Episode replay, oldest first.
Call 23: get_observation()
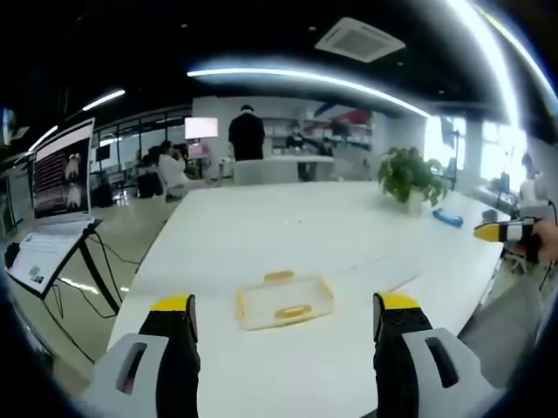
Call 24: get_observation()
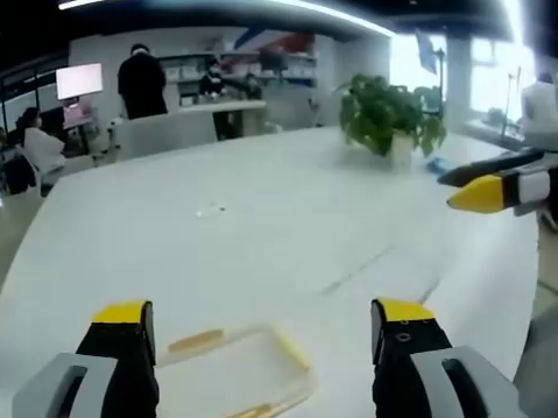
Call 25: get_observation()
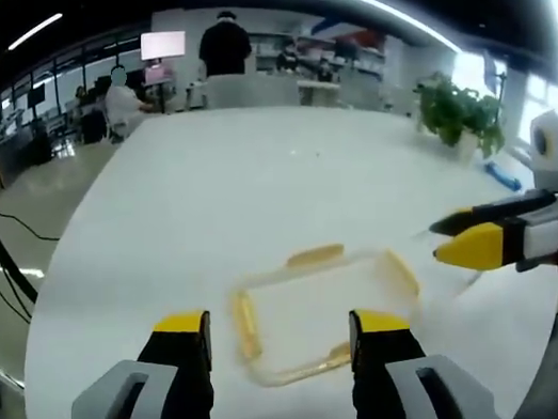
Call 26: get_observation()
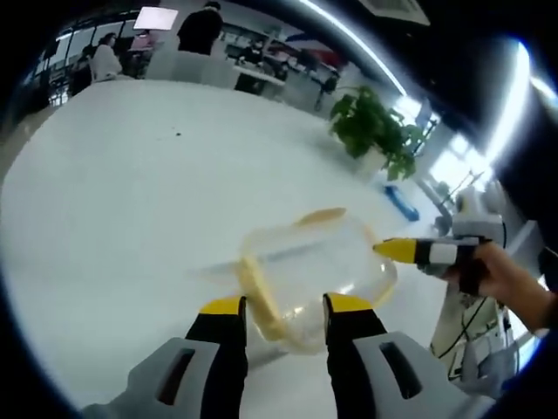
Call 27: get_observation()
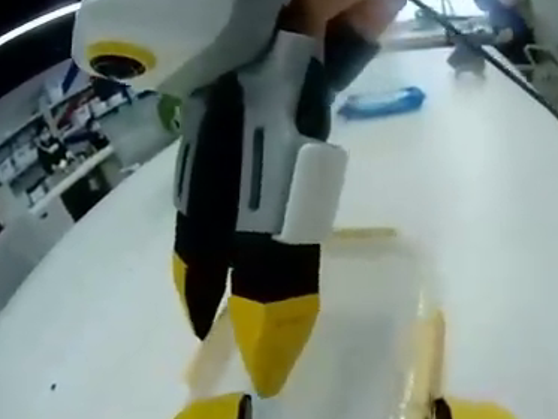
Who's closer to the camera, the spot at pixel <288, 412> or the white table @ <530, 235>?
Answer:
The spot at pixel <288, 412> is nearer.
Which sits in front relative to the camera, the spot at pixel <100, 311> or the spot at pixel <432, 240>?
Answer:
The spot at pixel <432, 240> is closer to the camera.
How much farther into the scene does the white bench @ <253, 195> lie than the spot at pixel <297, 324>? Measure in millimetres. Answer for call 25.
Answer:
The white bench @ <253, 195> is farther by 168 millimeters.
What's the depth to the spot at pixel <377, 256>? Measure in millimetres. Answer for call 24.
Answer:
371 millimeters.
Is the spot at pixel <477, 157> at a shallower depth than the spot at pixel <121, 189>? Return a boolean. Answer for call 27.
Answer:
True
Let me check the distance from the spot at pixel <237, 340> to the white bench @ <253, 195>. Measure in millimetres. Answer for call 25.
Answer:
The distance is about 225 millimeters.
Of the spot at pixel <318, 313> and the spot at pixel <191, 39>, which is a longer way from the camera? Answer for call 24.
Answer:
The spot at pixel <191, 39> is farther.
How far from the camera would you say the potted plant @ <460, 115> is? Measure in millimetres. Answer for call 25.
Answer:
499 millimeters.
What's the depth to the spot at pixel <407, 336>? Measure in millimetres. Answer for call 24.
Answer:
I'd say 73 millimeters.
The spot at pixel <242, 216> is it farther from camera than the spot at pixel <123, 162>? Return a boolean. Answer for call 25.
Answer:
False
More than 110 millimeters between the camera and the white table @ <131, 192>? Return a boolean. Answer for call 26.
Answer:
True
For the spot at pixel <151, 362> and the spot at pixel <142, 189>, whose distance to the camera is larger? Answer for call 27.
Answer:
Looks like the spot at pixel <142, 189>.
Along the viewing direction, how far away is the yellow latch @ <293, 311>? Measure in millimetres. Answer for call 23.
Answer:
259 millimeters.
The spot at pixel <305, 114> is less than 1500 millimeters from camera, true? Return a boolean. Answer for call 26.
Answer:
True
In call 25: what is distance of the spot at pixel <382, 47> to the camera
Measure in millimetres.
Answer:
3824 millimeters.
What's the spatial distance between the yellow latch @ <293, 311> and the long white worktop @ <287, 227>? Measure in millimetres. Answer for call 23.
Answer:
About 371 millimeters, straight-line.
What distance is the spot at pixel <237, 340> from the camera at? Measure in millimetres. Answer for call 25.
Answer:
Maybe 163 millimeters.
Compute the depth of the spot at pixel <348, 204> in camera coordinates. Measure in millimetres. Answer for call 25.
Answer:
334 millimeters, roughly.
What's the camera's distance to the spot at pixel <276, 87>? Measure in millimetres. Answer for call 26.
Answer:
2576 millimeters from the camera.
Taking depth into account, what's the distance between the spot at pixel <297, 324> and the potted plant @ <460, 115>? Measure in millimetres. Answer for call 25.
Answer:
Straight line: 757 millimeters.
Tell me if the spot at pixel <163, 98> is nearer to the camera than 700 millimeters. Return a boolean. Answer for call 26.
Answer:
True
